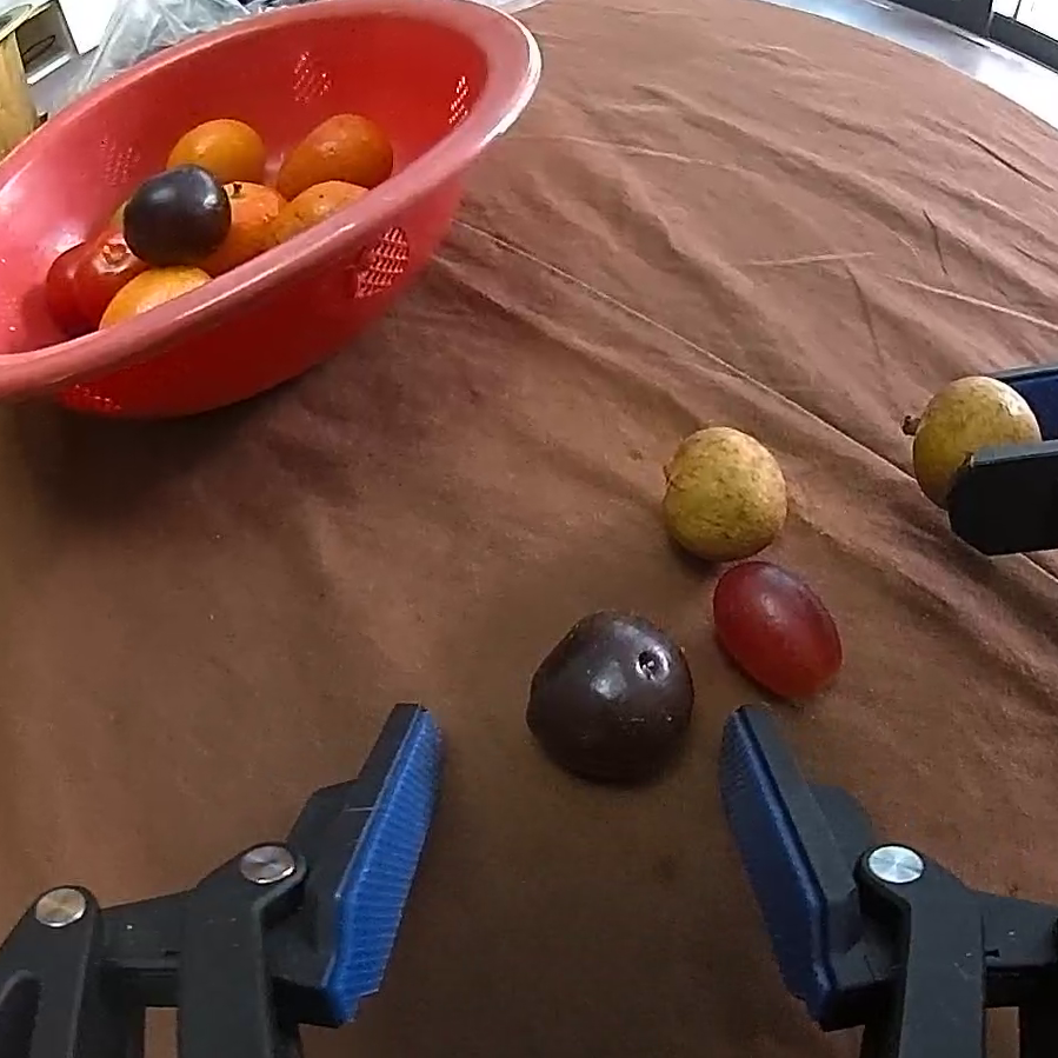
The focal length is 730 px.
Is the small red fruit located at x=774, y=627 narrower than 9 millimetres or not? No.
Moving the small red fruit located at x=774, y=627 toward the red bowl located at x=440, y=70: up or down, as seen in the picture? up
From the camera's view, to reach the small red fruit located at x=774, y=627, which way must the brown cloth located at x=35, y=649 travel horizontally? right
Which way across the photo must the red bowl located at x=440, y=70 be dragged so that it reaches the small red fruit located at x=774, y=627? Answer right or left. right
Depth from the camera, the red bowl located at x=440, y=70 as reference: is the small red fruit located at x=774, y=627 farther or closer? closer
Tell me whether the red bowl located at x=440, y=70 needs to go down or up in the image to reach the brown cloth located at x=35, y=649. down
